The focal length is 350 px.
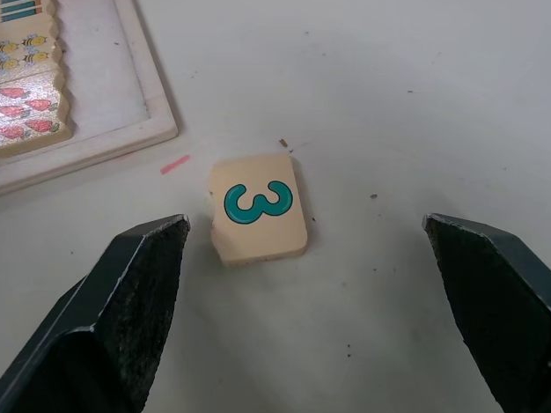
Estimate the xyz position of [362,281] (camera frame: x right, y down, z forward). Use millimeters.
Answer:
(26, 22, 104)

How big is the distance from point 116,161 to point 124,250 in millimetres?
69

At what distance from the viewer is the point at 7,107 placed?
134mm

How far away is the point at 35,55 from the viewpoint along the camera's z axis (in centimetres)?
15.0

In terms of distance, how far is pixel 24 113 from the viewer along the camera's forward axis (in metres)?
0.132

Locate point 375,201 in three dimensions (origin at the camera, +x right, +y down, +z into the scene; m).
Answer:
(0.034, -0.002, 0.119)

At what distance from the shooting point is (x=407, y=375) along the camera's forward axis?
0.090 metres

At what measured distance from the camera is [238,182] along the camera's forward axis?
0.386ft

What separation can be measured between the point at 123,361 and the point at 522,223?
0.400 feet

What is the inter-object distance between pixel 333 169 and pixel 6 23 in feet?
0.554

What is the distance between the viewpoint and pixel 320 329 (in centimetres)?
9.8

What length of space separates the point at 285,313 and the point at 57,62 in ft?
0.475

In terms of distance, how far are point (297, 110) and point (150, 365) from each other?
4.14 inches

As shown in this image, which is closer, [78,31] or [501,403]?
[501,403]

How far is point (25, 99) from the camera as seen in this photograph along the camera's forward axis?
136 millimetres

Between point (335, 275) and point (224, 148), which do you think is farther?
point (224, 148)

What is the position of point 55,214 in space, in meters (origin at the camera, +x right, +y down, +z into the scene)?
(-0.074, 0.003, 0.116)

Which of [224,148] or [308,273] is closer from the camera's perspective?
[308,273]

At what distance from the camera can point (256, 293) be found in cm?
10.2

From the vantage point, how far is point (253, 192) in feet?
0.379

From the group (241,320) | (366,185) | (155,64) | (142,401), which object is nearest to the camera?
(142,401)

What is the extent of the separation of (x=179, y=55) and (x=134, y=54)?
0.020m

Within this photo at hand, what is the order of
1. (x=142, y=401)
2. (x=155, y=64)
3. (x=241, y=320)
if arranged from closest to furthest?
(x=142, y=401) < (x=241, y=320) < (x=155, y=64)
